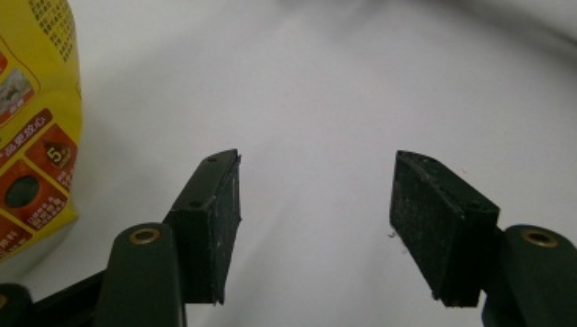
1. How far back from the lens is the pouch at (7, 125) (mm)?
107 mm.
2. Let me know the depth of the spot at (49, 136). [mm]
127 mm.
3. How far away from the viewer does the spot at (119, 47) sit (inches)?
8.0 in.
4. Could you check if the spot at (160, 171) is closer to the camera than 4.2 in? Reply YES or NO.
NO.
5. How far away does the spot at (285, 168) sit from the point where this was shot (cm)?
18.8 cm.
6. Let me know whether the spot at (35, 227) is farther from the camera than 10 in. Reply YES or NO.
NO.
